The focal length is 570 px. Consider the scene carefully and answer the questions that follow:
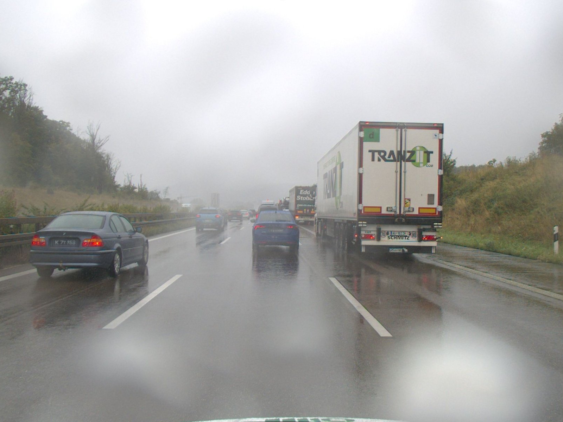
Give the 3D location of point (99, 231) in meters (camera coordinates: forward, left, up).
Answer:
(11.63, 3.73, -0.40)

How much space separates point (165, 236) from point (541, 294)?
76.8 feet

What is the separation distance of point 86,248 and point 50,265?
779 millimetres

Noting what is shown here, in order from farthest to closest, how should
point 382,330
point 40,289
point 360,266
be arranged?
point 360,266 > point 40,289 > point 382,330

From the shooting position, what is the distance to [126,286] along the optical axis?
1154cm

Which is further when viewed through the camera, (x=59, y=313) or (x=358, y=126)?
(x=358, y=126)

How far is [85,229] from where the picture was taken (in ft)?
37.7

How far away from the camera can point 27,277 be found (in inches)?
450

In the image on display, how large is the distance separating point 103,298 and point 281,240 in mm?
9480

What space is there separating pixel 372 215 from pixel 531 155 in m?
26.6

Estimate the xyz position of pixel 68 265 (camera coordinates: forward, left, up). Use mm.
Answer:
(11397, 4279, -1047)

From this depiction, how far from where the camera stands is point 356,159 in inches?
674

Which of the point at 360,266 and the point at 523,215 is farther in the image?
the point at 523,215

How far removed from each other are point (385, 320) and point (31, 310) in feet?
23.7

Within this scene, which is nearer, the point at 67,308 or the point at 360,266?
the point at 67,308

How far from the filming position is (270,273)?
2020 centimetres

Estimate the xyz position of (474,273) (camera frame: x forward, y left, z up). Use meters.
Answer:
(16.71, -5.67, -1.74)

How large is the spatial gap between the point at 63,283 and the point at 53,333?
96 centimetres

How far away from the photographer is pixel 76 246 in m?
11.5

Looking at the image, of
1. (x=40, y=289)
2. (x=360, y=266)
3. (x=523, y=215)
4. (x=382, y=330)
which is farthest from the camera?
(x=523, y=215)

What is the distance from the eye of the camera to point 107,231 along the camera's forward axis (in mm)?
11647

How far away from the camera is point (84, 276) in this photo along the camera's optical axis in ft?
37.7

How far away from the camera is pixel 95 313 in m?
11.5
